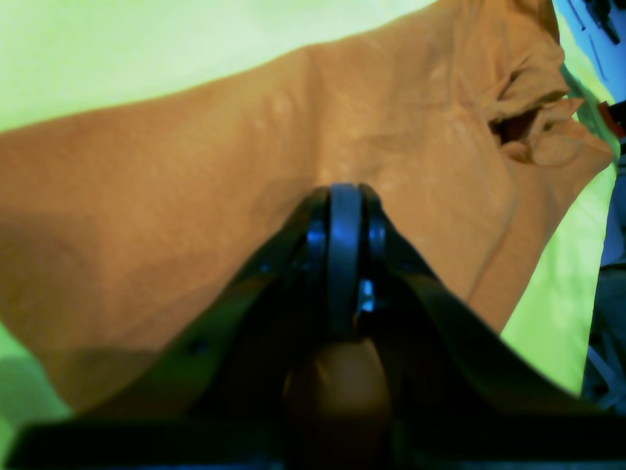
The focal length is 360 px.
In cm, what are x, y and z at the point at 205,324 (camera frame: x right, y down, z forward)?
(-2.1, 1.7, 7.1)

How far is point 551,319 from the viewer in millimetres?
213

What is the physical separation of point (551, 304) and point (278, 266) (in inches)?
8.35

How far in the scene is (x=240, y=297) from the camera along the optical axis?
0.077 m

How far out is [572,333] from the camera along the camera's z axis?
220 mm

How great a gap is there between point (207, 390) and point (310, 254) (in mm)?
47

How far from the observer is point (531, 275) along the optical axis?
0.210 meters

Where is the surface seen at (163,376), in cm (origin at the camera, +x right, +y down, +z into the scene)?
(-2.4, 2.3, 5.9)

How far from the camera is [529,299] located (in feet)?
0.678

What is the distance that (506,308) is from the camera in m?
0.188

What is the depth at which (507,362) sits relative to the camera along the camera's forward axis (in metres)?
0.059

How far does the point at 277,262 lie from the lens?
89 mm

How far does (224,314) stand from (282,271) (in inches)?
0.74

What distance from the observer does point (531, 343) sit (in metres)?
0.194

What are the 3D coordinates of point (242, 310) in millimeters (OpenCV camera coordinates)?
(-14, 15, 73)

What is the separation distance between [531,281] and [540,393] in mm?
187
